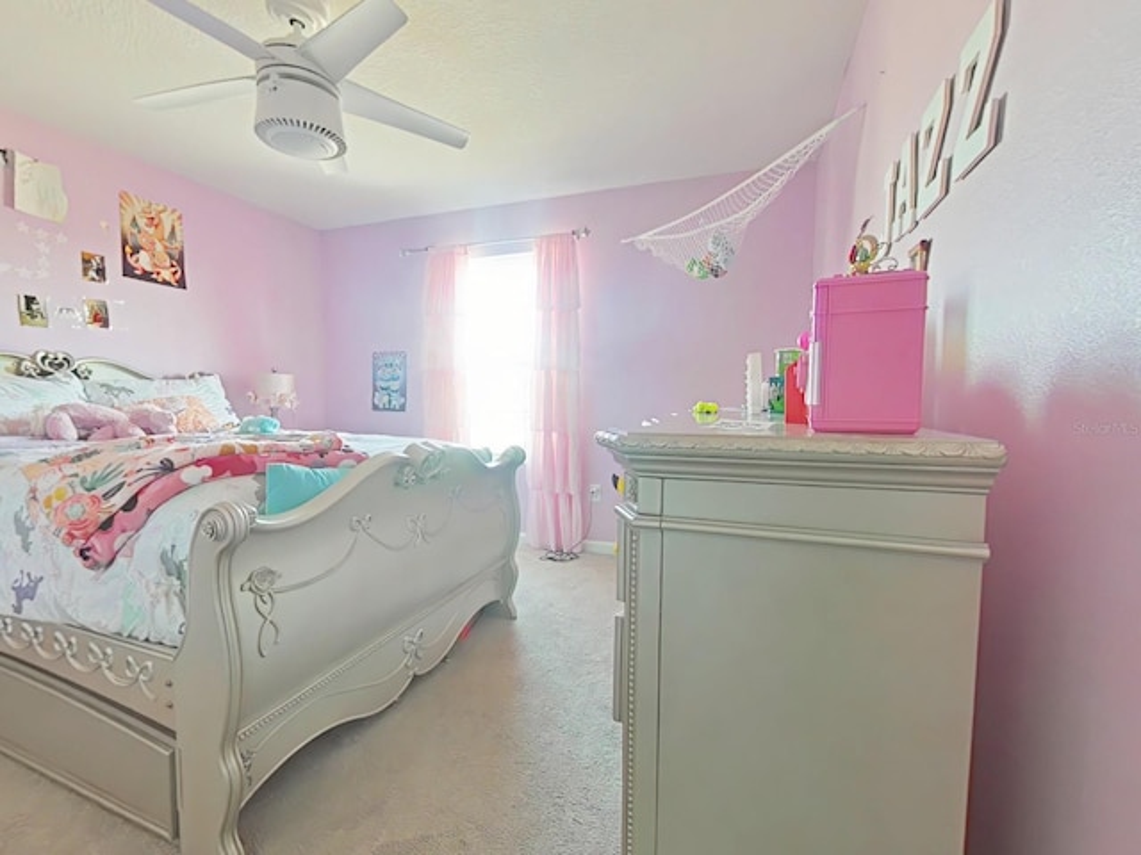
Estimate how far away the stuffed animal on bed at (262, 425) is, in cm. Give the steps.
Edges: (238, 424), (281, 425)
Real size ≈ 23.2 cm
Apparent size = sqrt((281 - 238)^2 + (425 - 424)^2) = 43 px
Focal length ≈ 510 px
Distance from the camera = focal length * real size / apparent size = 510 * 23.2 / 43 = 275.2 cm
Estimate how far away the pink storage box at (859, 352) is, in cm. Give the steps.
Edges: (866, 273), (866, 433)
Real size ≈ 21.8 cm
Apparent size = 433 - 273 = 160 px
Distance from the camera = focal length * real size / apparent size = 510 * 21.8 / 160 = 69.5 cm
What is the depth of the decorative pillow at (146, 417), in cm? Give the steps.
Edges: (128, 418), (176, 418)
Real size ≈ 23.7 cm
Apparent size = 176 - 128 = 48 px
Distance from the camera = focal length * real size / apparent size = 510 * 23.7 / 48 = 251.8 cm
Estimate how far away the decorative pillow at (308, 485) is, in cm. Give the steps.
Edges: (265, 471), (347, 473)
Real size ≈ 21.5 cm
Apparent size = sqrt((347 - 265)^2 + (473 - 471)^2) = 82 px
Distance from the camera = focal length * real size / apparent size = 510 * 21.5 / 82 = 133.7 cm
